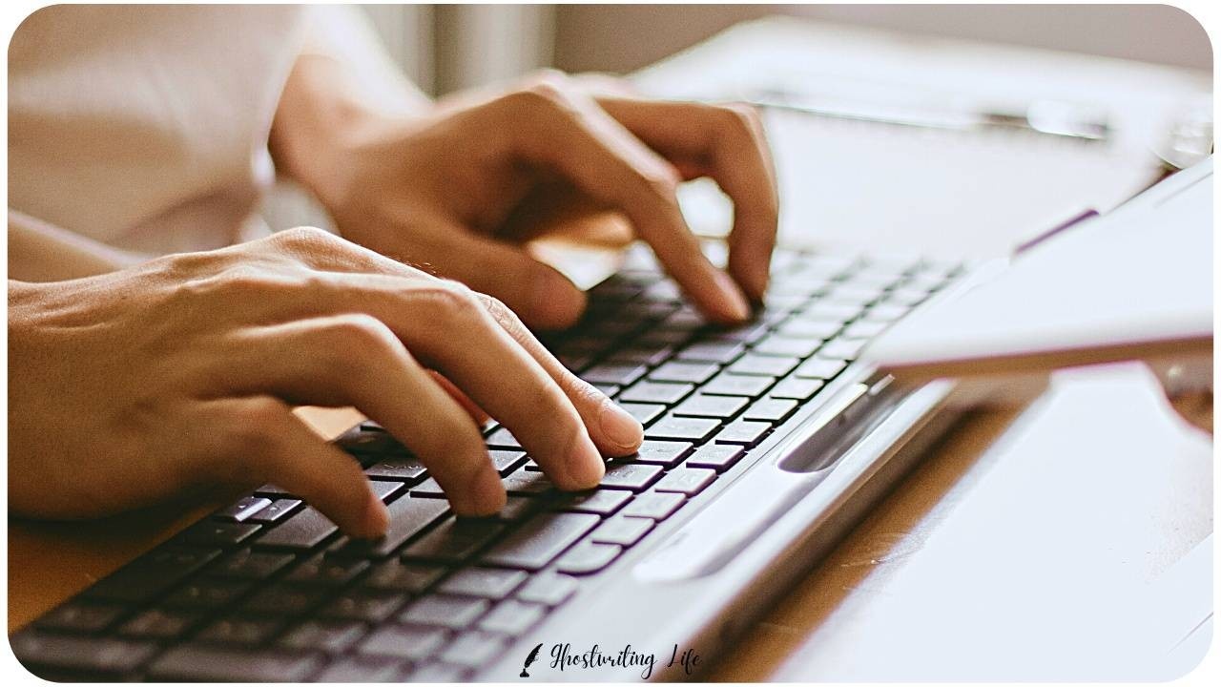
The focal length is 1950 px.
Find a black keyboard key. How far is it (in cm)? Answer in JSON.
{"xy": [232, 665], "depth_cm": 42.0}
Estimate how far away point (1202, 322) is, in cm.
57.8
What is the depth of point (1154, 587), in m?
0.487
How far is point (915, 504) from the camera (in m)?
0.528
